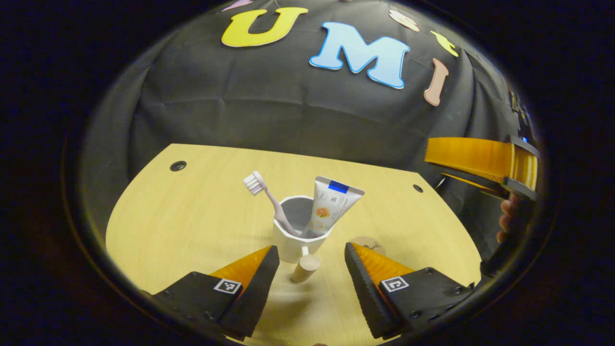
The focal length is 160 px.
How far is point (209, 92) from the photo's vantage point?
0.41m

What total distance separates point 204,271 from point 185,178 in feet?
1.02

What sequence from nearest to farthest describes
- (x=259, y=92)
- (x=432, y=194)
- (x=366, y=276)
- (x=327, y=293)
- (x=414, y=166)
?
(x=366, y=276) → (x=327, y=293) → (x=259, y=92) → (x=432, y=194) → (x=414, y=166)

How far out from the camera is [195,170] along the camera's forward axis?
1.249 feet

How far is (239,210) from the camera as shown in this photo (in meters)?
0.31

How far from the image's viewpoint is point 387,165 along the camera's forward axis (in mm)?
732

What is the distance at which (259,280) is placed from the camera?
0.252 feet

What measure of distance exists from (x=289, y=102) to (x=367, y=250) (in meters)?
0.55

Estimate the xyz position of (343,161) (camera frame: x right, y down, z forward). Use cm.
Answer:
(14.6, -8.2, 64.1)

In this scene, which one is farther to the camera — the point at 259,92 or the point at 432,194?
the point at 432,194

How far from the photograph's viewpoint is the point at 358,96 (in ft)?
1.60

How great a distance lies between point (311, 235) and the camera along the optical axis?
7.84 inches

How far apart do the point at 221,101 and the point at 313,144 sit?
432 millimetres

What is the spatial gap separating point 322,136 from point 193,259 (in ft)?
2.00

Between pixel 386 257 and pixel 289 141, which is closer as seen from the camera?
pixel 386 257

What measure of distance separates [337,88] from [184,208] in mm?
626

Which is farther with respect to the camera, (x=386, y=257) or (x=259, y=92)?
(x=259, y=92)

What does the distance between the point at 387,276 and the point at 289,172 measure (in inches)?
17.32

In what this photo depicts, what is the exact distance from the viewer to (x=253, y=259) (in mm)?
106

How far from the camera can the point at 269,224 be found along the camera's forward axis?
0.983 feet

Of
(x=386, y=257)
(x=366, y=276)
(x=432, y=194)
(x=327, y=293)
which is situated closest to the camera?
(x=366, y=276)

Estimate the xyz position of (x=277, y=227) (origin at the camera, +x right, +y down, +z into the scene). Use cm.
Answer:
(-4.0, 7.0, 18.2)

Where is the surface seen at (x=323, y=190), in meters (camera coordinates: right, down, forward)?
(0.015, 0.014, 0.161)
